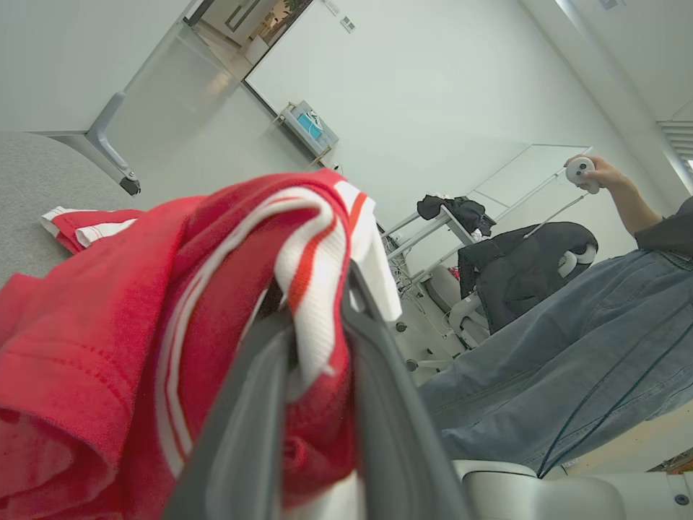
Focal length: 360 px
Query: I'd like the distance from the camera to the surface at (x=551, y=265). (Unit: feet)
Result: 6.4 ft
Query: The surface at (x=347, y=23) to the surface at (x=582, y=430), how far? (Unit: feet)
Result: 12.2 ft
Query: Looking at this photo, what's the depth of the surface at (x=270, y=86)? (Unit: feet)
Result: 11.3 ft
